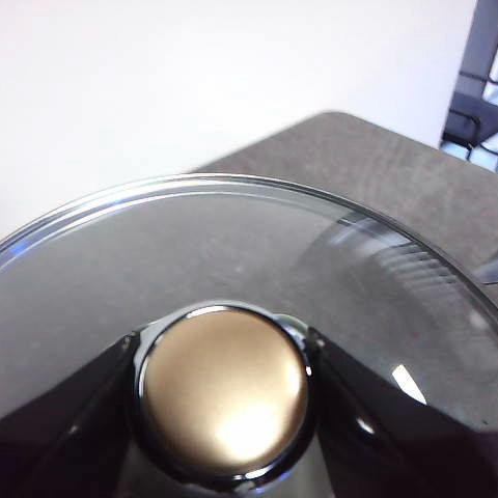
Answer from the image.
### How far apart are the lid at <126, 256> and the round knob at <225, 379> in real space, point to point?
Close to 10.4 cm.

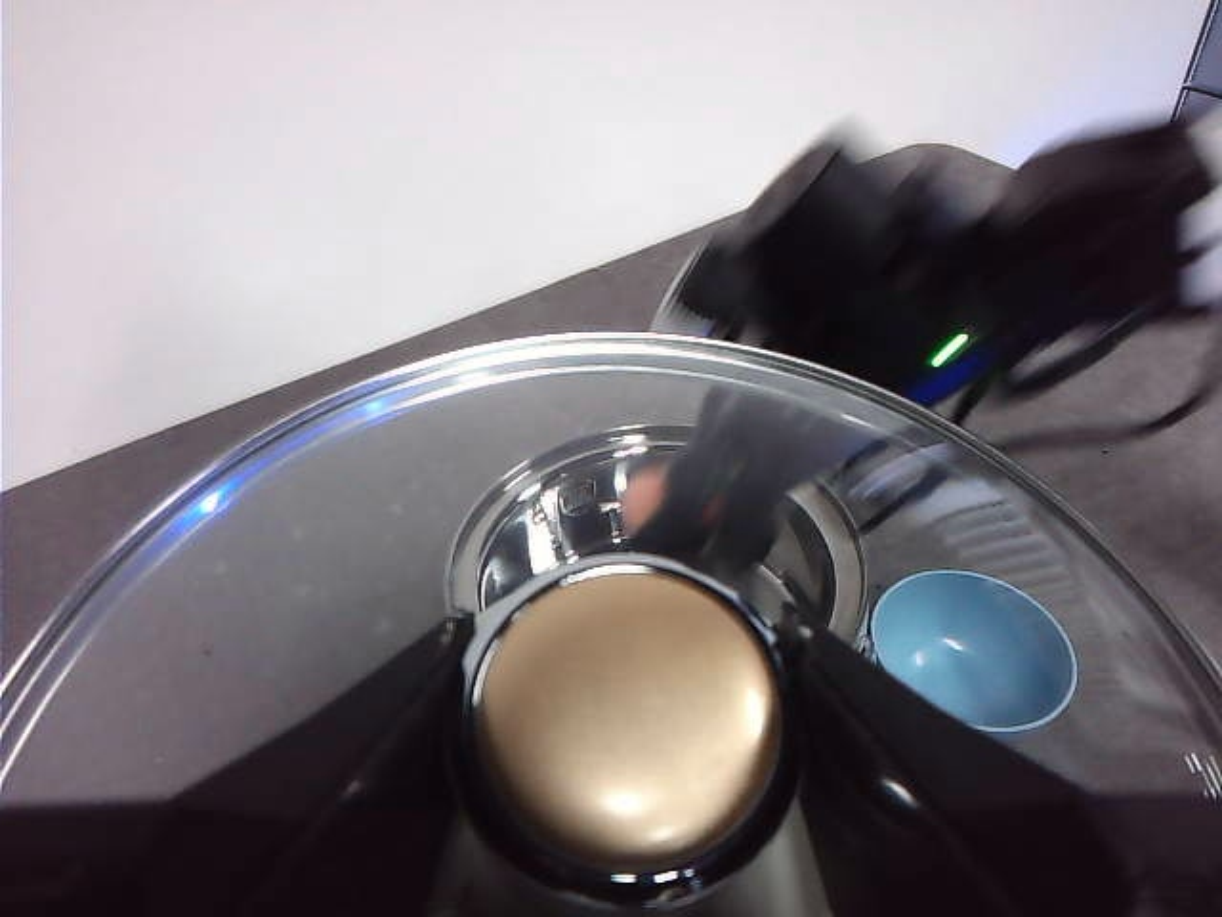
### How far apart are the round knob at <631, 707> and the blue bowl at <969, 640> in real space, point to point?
Close to 53.3 cm.

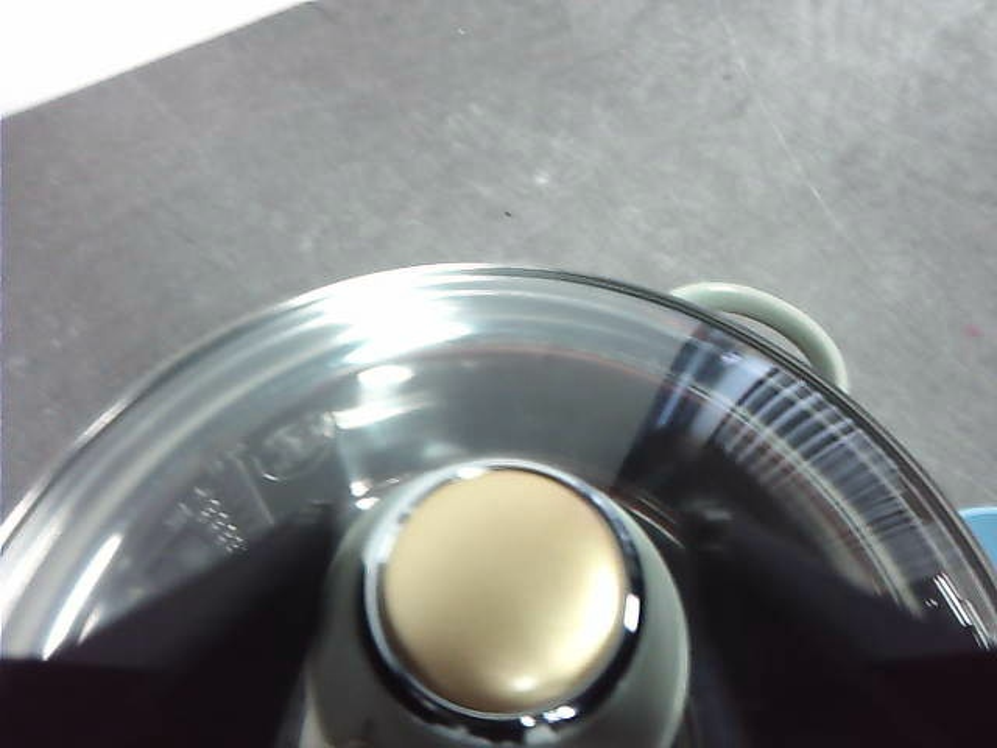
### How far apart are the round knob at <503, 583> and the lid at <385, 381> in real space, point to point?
Close to 11.8 cm.

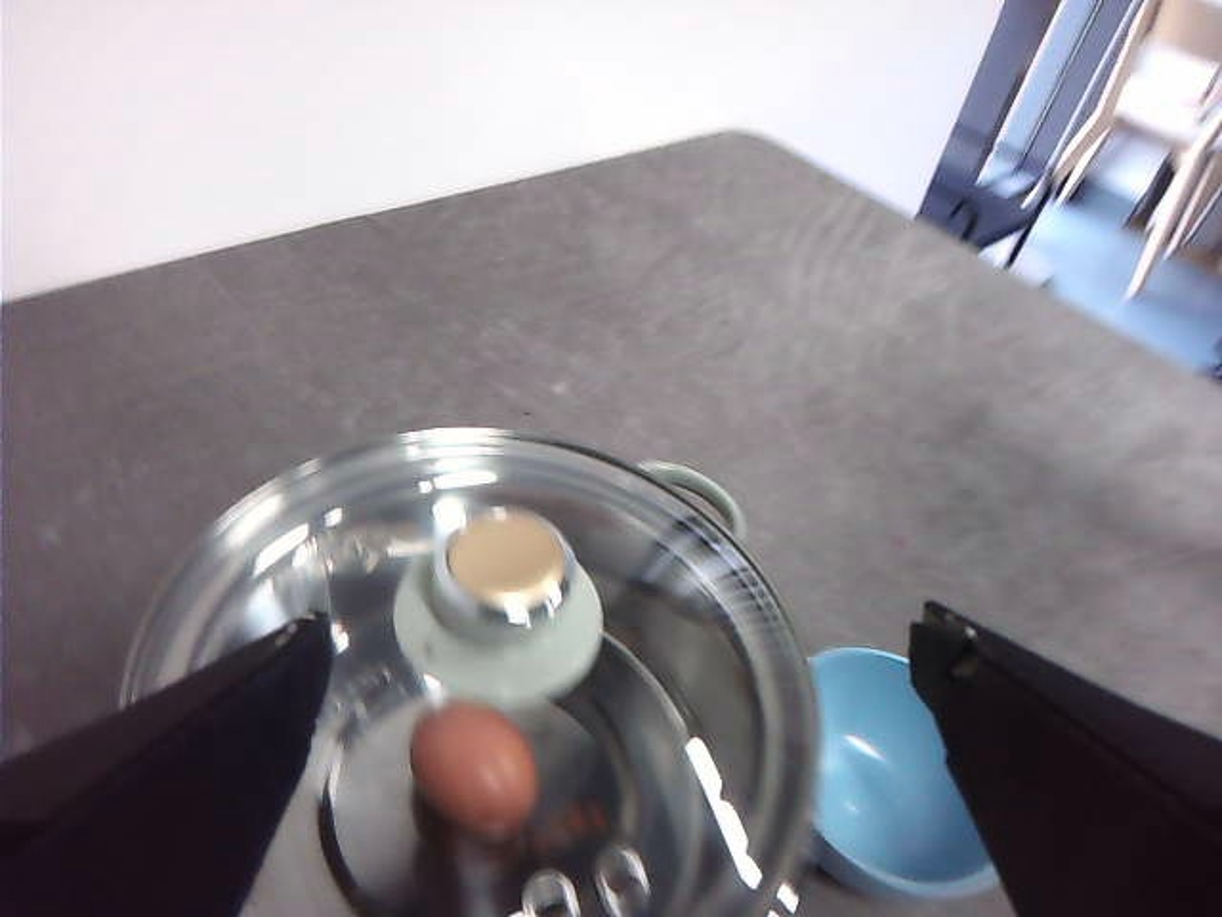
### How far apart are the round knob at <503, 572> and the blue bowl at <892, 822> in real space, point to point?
Close to 27.2 cm.

